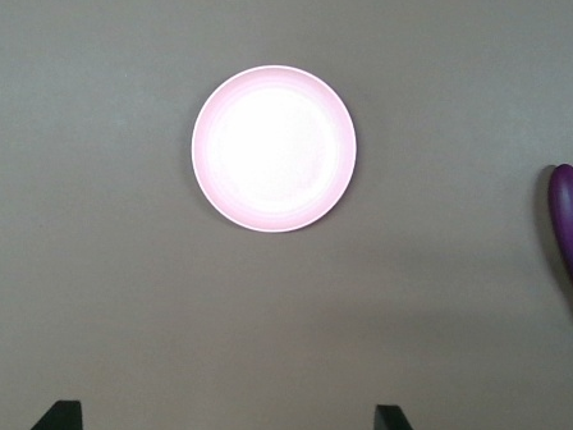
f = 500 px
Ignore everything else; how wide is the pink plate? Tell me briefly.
Roughly 19.8 cm.

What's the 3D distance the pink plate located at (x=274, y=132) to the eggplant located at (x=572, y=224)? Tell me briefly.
The distance is about 37.5 cm.

